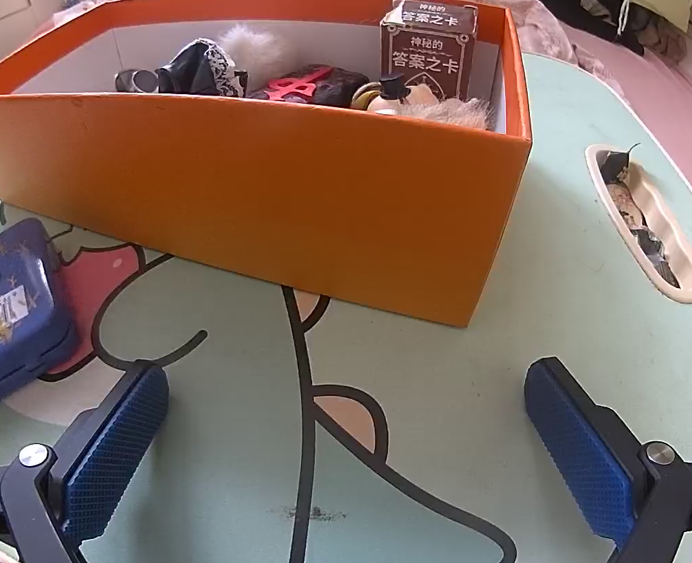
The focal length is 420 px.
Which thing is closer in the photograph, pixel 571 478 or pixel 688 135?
pixel 571 478

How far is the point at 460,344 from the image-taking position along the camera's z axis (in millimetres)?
125

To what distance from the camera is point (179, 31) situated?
19.9 centimetres

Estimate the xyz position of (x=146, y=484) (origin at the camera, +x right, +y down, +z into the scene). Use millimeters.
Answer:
(-54, 57, 98)

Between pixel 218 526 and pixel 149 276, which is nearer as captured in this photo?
pixel 218 526

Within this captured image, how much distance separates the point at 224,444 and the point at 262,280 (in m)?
0.057

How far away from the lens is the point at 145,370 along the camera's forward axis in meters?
0.101

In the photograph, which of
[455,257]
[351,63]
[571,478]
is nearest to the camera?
[571,478]

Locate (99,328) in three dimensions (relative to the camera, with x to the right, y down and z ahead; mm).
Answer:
(-85, 18, 129)

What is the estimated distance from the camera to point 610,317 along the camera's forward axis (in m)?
0.128

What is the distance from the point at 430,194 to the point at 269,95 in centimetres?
11.3

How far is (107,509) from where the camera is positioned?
7.0 cm

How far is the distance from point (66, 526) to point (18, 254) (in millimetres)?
113

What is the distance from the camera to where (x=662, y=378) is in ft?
0.364

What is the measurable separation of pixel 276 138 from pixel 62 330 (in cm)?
9.3

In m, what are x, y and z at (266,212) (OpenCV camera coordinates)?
(-0.021, -0.018, 0.110)

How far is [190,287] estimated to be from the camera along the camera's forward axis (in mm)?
140

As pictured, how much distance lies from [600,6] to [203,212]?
1141 mm

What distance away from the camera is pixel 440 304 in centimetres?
12.1

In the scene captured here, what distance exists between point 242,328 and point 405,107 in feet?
0.328

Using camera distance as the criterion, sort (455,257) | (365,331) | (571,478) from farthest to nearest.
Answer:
(365,331) → (455,257) → (571,478)

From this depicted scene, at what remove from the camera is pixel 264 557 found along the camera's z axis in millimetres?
88

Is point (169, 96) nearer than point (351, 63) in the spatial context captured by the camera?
Yes
